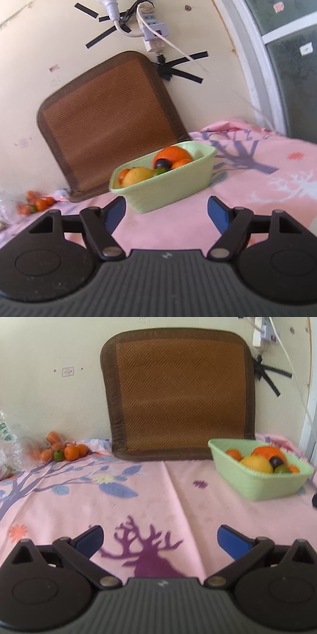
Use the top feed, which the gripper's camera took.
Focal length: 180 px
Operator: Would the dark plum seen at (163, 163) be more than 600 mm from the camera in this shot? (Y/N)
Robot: N
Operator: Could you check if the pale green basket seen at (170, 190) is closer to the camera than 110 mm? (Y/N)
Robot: N
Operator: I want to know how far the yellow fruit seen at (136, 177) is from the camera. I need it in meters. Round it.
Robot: 0.26 m
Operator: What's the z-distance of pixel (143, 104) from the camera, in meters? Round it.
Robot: 0.47 m
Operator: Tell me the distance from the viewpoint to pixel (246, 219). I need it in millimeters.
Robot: 78 mm
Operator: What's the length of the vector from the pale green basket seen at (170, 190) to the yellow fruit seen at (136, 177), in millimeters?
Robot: 53 mm
